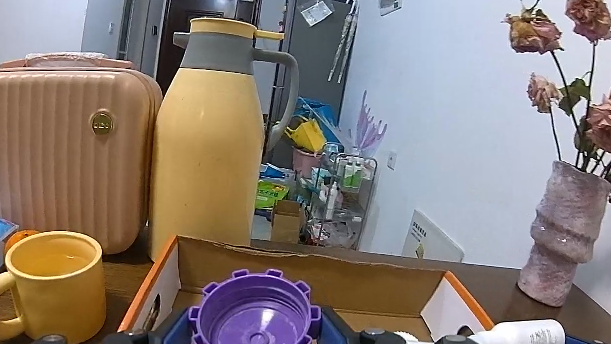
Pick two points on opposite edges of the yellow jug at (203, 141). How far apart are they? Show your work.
Real size ≈ 13.3 cm
Edge pixels: (154, 131), (262, 154)
Size in pixels = √((262 - 154)² + (154 - 131)²) = 110 px
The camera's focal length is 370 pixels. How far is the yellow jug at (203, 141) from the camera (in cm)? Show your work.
Depth = focal length × real size / size in pixels = 370 × 13.3 / 110 = 44.7 cm
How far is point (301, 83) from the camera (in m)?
2.802
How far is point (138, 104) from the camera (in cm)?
39.5
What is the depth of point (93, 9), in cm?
222.6
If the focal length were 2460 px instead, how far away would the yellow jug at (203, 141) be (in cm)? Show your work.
Depth = focal length × real size / size in pixels = 2460 × 13.3 / 110 = 297.4 cm
